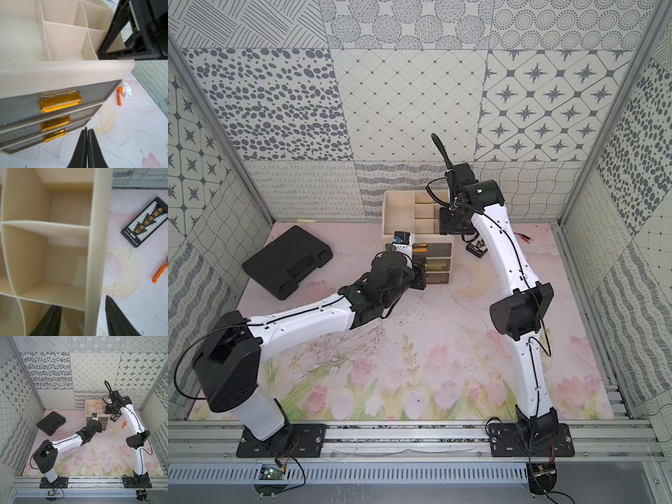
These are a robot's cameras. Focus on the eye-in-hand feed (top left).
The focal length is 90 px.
### how much do we shift the wrist sideways to center the fingers on the chest seen at <42, 73>
A rough figure will do. Write numbers in words.
thirty-seven millimetres to the left

### From the hand camera, give the chest seen at <42, 73>'s vertical offset from the gripper centerline. A rough figure will do. Write numbers in words.
fifty-nine millimetres up

### What forward distance along the gripper's axis separates the fingertips from the chest seen at <42, 73>? A rough figure will do. Write numbers in words.
ten millimetres

